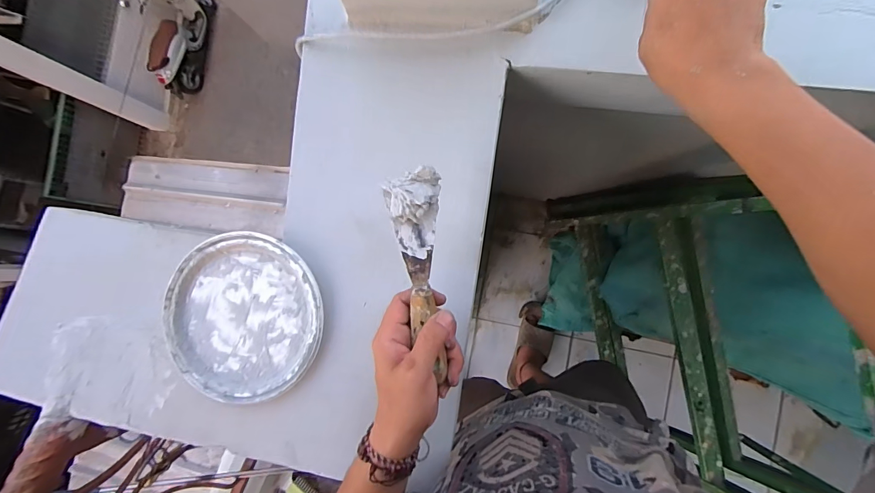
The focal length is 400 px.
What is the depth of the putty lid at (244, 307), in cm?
42.0
